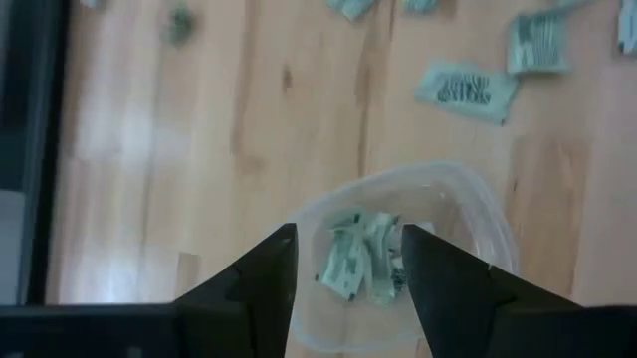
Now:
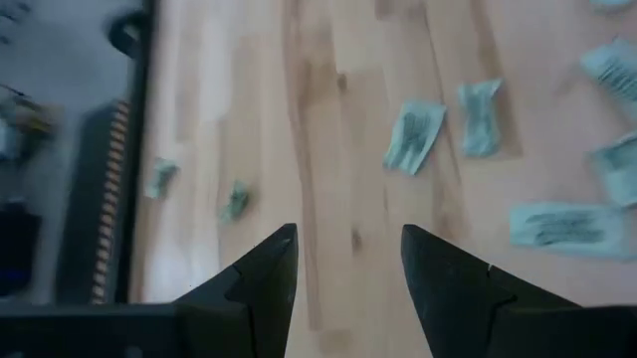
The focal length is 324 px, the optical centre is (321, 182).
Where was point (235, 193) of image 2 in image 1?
[177, 12]
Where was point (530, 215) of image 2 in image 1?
[438, 72]
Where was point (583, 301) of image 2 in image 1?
[455, 151]
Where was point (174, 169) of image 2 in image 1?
out of view
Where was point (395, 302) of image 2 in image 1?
[308, 136]
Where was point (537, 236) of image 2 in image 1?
[438, 92]
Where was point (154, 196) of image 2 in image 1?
[92, 5]
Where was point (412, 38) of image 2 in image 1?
out of view
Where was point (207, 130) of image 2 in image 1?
out of view
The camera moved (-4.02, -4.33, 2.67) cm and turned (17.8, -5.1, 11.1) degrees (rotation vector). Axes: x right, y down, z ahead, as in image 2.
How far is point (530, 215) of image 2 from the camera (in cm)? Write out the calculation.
Match in image 1: (438, 72)
Lens distortion: small
With the camera's turn undone = (438, 72) rotated by (-17.8, 5.1, -11.1) degrees = (450, 152)
Parallax in x = 450 - 530 = -80 px
Pixels from centre = 450 - 321 = 129 px
Depth = (focal length × move right - pixels from centre × move ahead) / parallax = (324 × (-4.02) - 129 × 2.67) / (-80) = (-1302.48 - 344.43) / (-80) = -1646.91 / (-80) = 20.6 cm
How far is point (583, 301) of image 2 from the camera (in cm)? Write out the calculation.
Match in image 1: (455, 151)
Lens distortion: small
With the camera's turn undone = (455, 151) rotated by (-17.8, 5.1, -11.1) degrees = (492, 223)
Parallax in x = 492 - 583 = -91 px
Pixels from centre = 492 - 321 = 171 px
Depth = (focal length × move right - pixels from centre × move ahead) / parallax = (324 × (-4.02) - 171 × 2.67) / (-91) = (-1302.48 - 456.57) / (-91) = -1759.05 / (-91) = 19.3 cm
